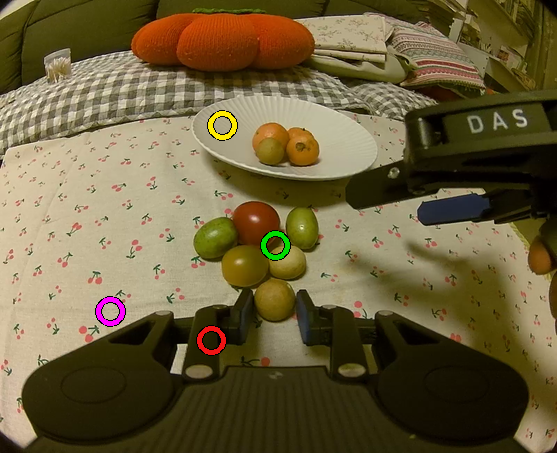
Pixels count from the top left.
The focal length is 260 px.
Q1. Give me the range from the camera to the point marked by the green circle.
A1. 20.8 cm

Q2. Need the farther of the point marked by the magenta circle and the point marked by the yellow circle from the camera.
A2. the point marked by the yellow circle

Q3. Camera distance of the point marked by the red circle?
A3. 7.7 cm

